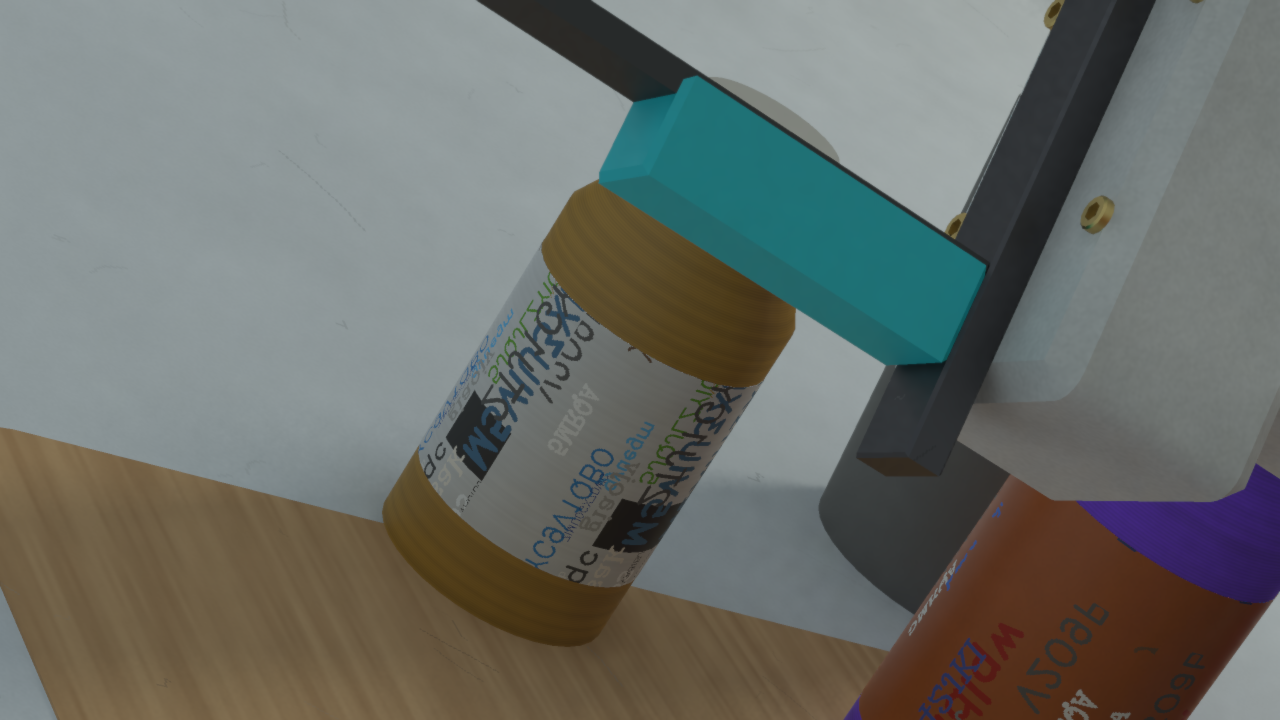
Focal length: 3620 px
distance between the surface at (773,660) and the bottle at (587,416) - 0.096 meters
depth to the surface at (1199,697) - 0.693 meters
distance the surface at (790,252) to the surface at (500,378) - 0.244 meters
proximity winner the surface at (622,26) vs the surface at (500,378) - The surface at (622,26)
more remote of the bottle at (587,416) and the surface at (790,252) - The bottle at (587,416)
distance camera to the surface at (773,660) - 0.748 meters
